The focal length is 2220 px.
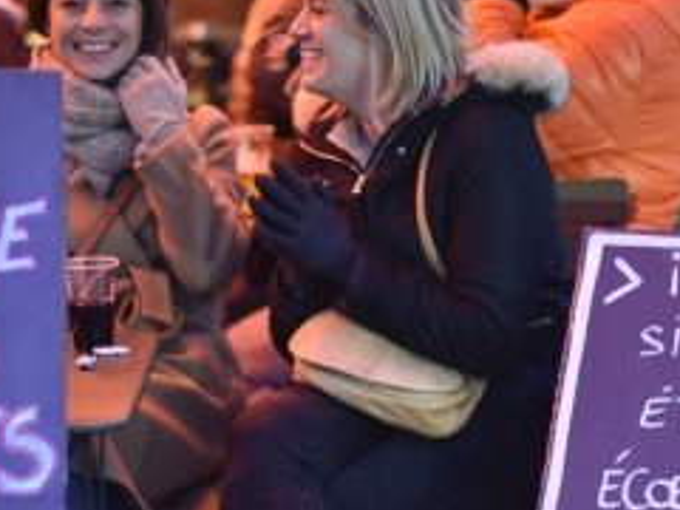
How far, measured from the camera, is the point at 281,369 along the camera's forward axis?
5.31 m

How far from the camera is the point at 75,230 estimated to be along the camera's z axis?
14.8 ft

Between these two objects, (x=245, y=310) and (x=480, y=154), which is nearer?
(x=480, y=154)

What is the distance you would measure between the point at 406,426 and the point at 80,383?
695mm

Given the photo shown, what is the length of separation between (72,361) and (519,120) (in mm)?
947

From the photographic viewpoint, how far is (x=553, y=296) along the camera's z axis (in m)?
4.23

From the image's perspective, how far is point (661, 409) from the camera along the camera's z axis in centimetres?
357

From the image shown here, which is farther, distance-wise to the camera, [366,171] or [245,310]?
[245,310]

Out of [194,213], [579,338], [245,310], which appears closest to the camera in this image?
[579,338]

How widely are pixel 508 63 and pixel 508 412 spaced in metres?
0.66

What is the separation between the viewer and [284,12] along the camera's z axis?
20.6ft

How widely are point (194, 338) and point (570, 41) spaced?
1172mm

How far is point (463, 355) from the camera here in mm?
4045

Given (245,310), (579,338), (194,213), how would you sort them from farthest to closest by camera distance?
1. (245,310)
2. (194,213)
3. (579,338)

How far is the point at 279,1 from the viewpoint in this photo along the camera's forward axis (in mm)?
6456

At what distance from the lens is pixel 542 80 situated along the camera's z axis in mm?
4161

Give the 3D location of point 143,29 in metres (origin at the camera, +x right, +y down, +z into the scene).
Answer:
(-0.41, -0.47, 4.66)

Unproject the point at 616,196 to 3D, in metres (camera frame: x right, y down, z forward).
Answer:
(0.59, -0.12, 4.78)

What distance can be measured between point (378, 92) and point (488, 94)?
210 mm

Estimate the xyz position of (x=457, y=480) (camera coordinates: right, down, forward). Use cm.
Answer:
(22, 42, 417)

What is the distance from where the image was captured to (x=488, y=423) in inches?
165

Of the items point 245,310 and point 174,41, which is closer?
point 174,41

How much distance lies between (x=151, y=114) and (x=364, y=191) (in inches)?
21.2
